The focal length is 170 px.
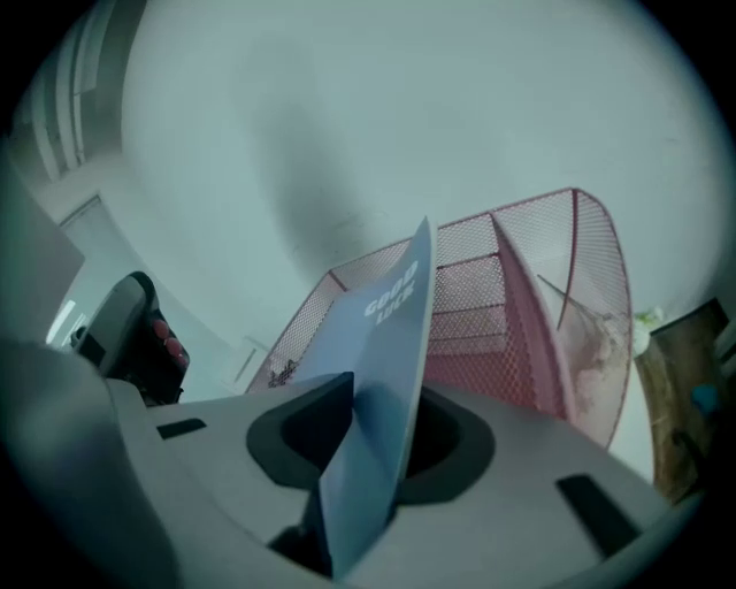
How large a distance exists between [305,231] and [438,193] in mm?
321

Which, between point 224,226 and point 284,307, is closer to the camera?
point 224,226

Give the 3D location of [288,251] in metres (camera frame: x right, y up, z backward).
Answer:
(-0.230, 0.114, -0.472)

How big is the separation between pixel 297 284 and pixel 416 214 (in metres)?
0.42

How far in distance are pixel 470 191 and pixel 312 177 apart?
0.32m

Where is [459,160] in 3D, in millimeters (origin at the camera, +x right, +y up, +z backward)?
(161, 228, -241)

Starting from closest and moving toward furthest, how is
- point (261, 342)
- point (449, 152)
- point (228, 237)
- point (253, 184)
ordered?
point (449, 152)
point (253, 184)
point (228, 237)
point (261, 342)

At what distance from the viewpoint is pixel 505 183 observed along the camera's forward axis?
0.24 meters

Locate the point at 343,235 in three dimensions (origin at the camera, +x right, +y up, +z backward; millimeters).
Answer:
(-57, 132, -402)

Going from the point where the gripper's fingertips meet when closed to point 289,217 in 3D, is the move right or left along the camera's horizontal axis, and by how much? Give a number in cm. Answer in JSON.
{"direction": "left", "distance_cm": 19.1}

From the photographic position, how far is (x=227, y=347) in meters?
0.94

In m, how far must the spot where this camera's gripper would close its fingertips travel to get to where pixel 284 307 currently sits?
0.62

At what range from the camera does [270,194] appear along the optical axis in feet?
1.20

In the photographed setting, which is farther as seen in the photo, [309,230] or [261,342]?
[261,342]

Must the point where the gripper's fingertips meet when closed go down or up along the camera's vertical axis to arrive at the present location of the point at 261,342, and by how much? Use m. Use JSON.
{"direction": "down", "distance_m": 0.254}

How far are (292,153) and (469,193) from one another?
0.37 m

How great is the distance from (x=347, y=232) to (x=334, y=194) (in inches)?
3.60

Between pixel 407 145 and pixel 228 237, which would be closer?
pixel 407 145

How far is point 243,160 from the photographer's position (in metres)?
0.31

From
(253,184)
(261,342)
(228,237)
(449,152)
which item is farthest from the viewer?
(261,342)

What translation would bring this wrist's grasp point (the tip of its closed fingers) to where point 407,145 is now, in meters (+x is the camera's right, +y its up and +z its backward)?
(0.077, 0.307, -0.142)

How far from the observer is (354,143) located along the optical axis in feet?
0.86

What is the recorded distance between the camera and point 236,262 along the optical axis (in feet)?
1.80

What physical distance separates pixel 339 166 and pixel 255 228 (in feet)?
1.03

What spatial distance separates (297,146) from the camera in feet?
0.92

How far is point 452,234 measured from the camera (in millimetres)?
192

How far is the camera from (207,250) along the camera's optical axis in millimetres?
530
